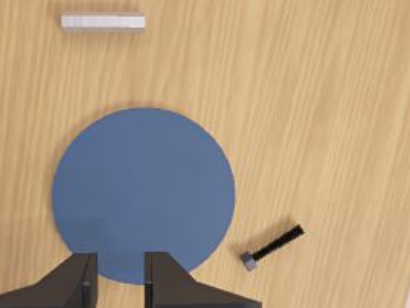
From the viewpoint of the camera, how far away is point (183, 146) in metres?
0.216

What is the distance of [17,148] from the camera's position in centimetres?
20.6

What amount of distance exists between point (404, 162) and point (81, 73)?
172mm

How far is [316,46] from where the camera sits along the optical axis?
0.221 metres

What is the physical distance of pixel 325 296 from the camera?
251 millimetres

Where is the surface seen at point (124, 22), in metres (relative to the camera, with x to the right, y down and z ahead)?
(-0.037, -0.059, 0.195)

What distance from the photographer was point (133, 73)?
0.208 m

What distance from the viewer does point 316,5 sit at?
217 millimetres

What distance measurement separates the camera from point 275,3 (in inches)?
8.39

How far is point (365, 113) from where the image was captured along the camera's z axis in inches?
9.15

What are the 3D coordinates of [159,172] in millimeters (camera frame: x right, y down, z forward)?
(-23, 9, 216)
